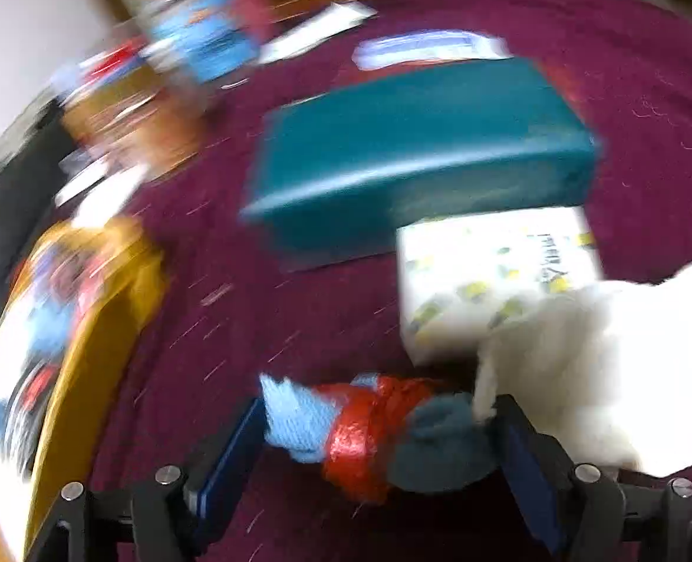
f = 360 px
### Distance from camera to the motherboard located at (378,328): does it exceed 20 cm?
Not found.

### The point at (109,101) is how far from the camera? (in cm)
22.4 cm.

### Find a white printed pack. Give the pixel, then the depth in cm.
(495,272), 11.6 cm

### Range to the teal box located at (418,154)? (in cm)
12.0 cm.

